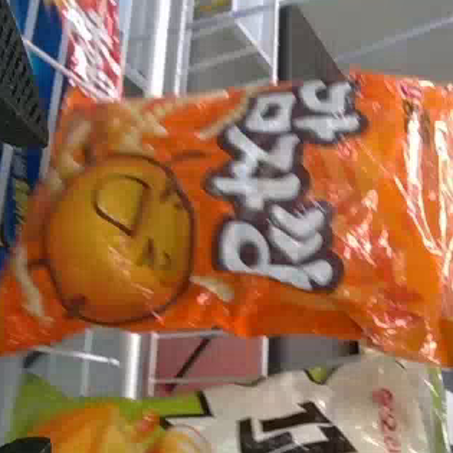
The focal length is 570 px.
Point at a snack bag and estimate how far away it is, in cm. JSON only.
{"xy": [284, 207], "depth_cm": 24.6}
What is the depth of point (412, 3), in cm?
151.6
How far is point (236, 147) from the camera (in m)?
0.260
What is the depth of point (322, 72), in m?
1.218
